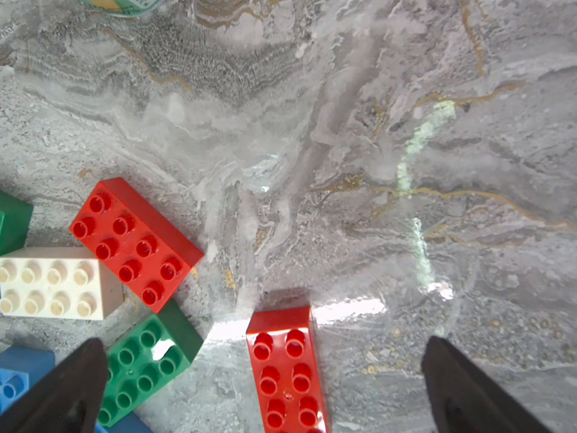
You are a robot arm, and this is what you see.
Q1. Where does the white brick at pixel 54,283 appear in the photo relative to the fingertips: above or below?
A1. Above

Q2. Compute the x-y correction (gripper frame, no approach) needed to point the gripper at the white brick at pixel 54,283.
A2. 11.1 centimetres to the left and 4.0 centimetres down

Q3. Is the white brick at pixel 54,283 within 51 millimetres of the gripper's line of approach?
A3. No

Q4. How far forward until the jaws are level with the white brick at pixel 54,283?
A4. Approx. 6.8 centimetres

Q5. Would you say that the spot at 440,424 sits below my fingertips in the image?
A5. Yes

